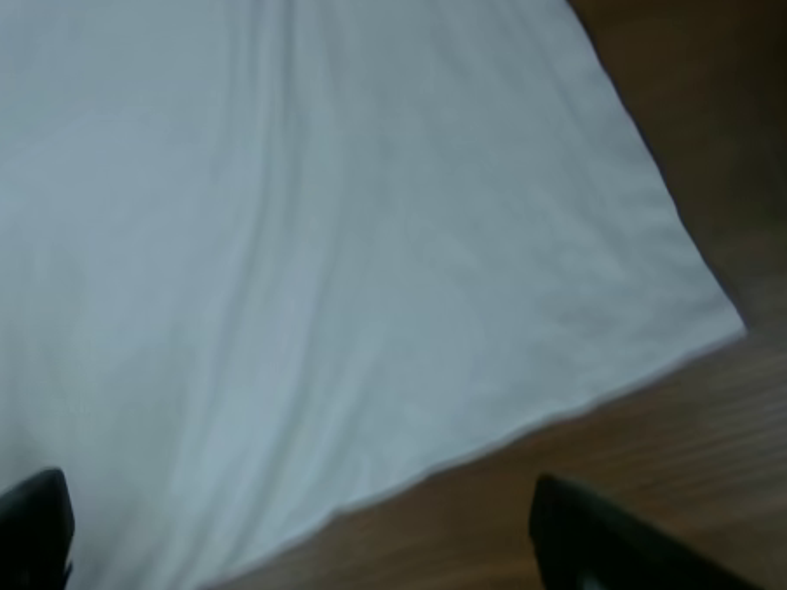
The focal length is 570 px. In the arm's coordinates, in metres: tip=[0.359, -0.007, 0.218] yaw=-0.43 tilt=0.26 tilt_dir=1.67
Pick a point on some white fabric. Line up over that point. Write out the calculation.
White fabric: pixel (223, 241)
Going straight down, the gripper lands at: (369, 269)
Error right in the picture ≈ -0.083 m
Error up in the picture ≈ 0.014 m
Picture right, in the arm's axes = (cos(yaw), sin(yaw)) = (cos(-0.43), sin(-0.43)) = (0.909, -0.417)
Picture up, in the arm's axes = (-sin(yaw), cos(yaw)) = (0.417, 0.909)
Move = error right · picture right + error up · picture up = -0.083 · (0.909, -0.417) + 0.014 · (0.417, 0.909) = (-0.070, 0.047) m
Target = tip + move = (0.359, -0.007) + (-0.070, 0.047) = (0.289, 0.040) m
Length of the move = √((-0.070)² + 0.047²) = 0.084 m
Lined up before the move (within 0.02 m)? 0.084 ≥ 0.02, so no
